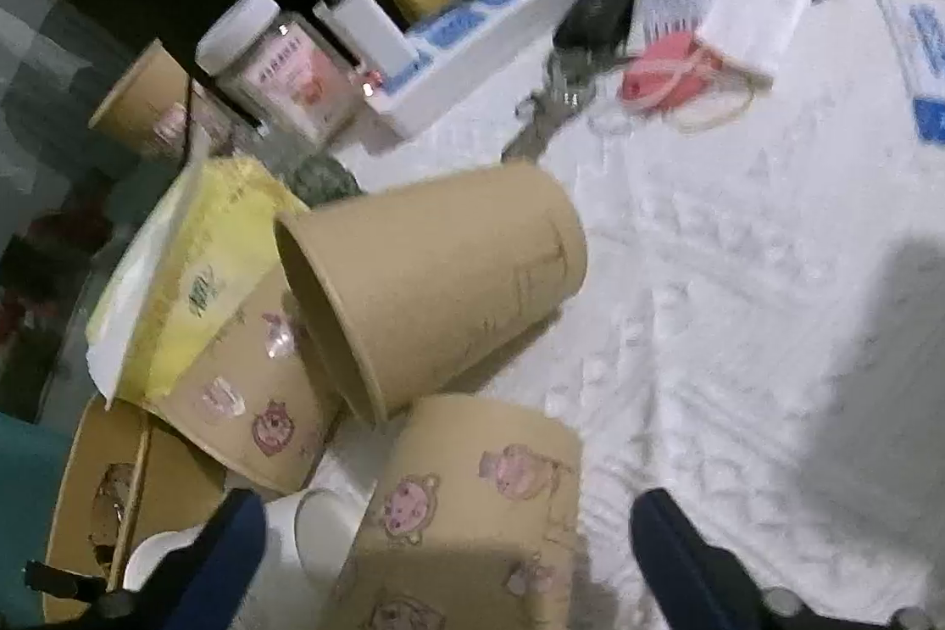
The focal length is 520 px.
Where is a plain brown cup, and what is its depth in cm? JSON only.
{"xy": [434, 292], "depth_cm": 13.5}
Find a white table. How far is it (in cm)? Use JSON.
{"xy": [791, 368], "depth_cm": 13.4}
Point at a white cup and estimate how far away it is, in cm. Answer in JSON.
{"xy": [280, 581], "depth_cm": 14.2}
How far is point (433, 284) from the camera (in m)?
0.14
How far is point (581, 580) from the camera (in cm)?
14.4
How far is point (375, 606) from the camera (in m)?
0.11
